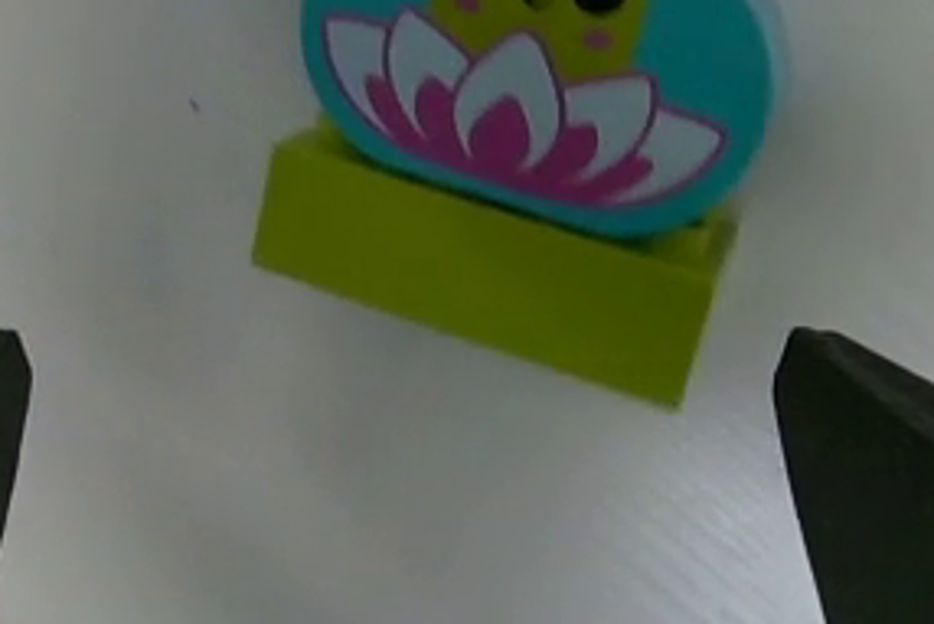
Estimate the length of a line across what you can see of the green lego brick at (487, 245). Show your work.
True size ≈ 6.3 cm
Endpoints: (269, 176), (708, 315)
Size in pixels = sqrt((708 - 269)^2 + (315 - 176)^2) = 460 px
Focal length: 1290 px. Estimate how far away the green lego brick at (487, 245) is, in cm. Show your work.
Distance from the camera = focal length * true size / size in pixels = 1290 * 6.3 / 460 = 17.7 cm
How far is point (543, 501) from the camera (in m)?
0.211
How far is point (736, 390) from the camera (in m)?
0.197
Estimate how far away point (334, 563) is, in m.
0.226
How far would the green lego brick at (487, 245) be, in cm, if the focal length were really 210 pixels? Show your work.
Distance from the camera = focal length * true size / size in pixels = 210 * 6.3 / 460 = 2.9 cm
